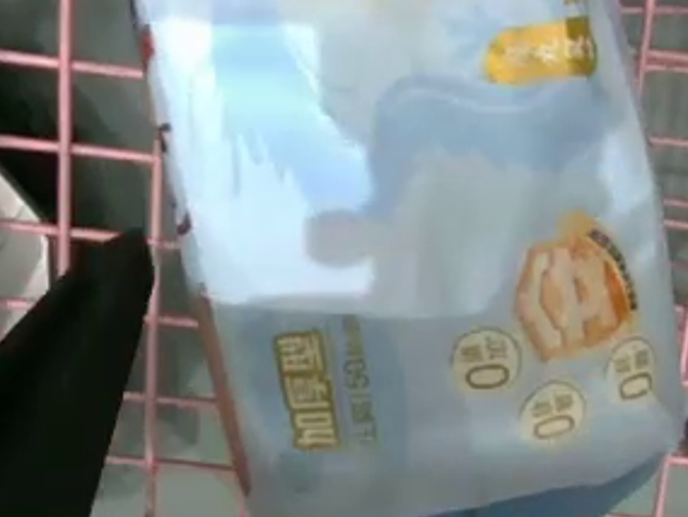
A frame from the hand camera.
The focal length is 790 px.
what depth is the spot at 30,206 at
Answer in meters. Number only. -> 0.638
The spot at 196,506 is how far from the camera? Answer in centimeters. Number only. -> 82.2
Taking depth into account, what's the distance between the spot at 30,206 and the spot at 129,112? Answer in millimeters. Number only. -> 205
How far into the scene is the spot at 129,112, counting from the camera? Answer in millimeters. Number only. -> 811
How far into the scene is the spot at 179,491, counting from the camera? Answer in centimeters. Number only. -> 82.4
